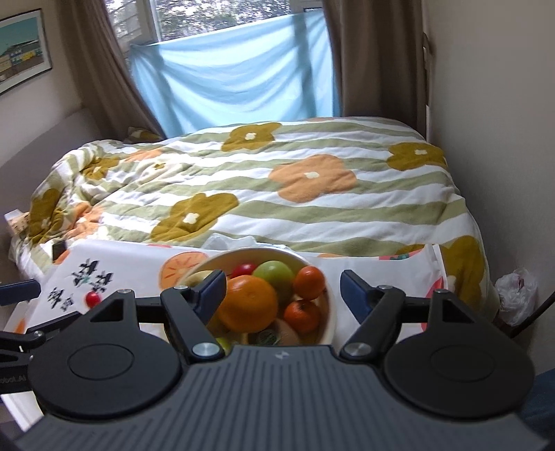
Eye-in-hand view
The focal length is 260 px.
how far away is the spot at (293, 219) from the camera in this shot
about 69.7cm
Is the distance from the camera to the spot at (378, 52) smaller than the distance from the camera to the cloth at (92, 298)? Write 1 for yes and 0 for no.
0
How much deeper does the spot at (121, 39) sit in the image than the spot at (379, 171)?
about 39.8cm
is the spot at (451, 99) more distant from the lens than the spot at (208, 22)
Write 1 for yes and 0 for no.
0
